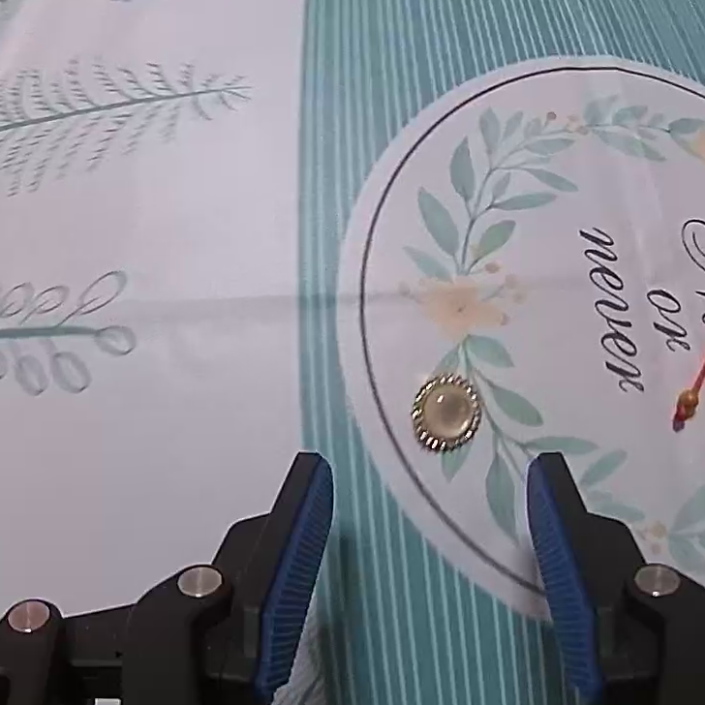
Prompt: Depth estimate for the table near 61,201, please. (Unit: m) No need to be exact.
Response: Somewhere near 0.17 meters.

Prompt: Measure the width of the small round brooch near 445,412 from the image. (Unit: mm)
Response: Roughly 19 millimeters.

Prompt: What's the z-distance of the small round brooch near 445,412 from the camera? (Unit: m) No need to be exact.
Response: About 0.16 meters.

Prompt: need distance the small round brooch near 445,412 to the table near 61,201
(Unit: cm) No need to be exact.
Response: Just about 14 centimeters.

